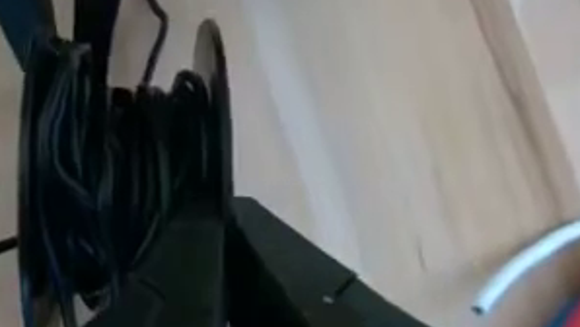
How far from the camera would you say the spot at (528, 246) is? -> 0.199 meters
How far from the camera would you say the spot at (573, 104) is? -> 0.214 meters
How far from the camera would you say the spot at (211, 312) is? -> 0.067 meters
